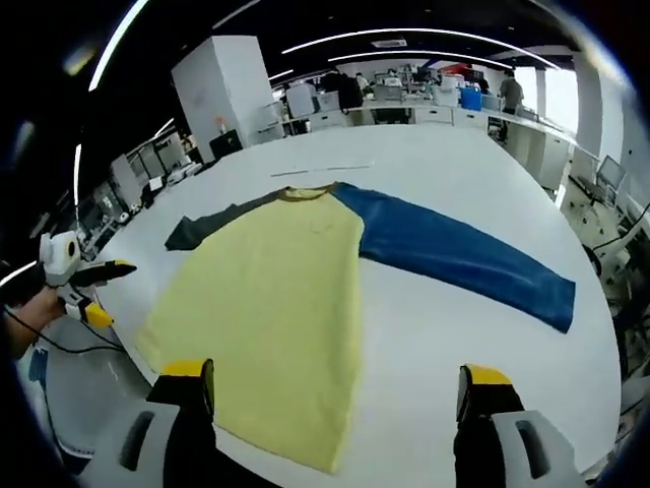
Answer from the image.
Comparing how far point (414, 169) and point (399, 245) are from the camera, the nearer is point (399, 245).
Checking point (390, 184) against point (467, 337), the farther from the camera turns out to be point (390, 184).
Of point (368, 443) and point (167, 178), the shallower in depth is point (368, 443).
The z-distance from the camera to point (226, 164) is 95 centimetres.
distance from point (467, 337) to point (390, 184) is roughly 32 centimetres
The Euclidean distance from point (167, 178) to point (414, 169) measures 177 centimetres.
